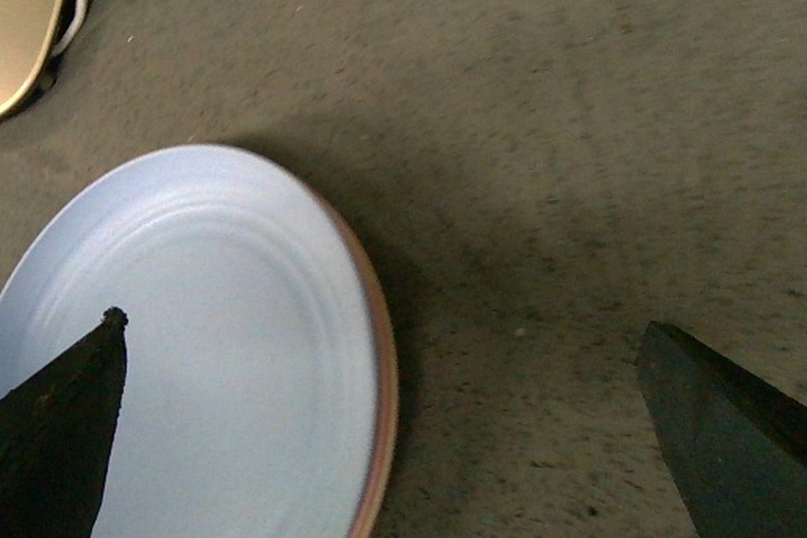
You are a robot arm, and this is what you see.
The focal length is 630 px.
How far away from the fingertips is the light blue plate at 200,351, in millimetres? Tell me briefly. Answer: That's about 194 millimeters.
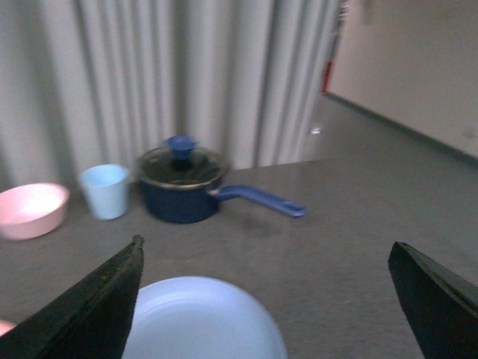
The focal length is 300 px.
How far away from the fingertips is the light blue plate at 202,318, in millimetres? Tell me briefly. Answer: That's about 338 millimeters.
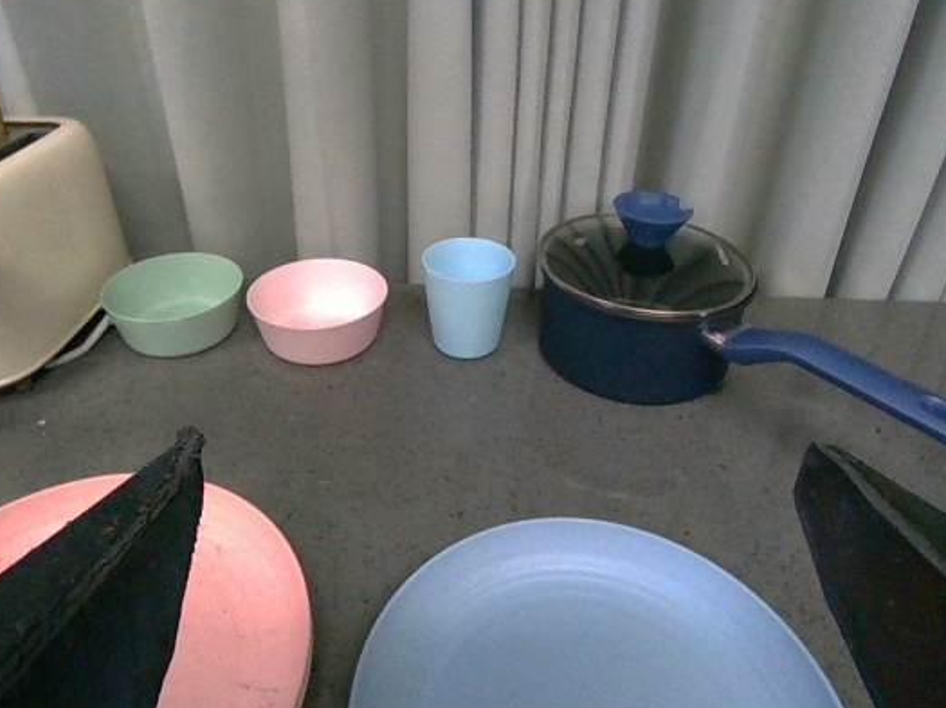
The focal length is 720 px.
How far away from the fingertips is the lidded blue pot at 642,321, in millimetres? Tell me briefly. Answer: That's about 436 millimeters.
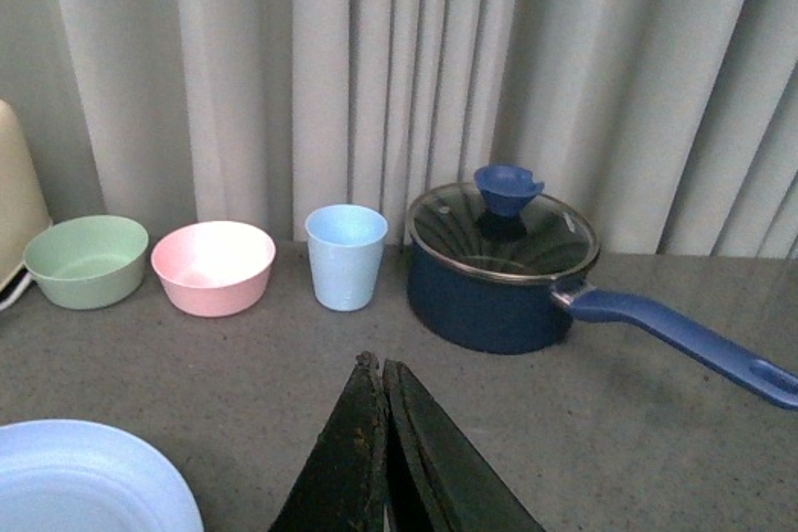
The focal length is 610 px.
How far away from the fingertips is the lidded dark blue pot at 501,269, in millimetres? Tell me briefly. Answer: That's about 418 millimeters.
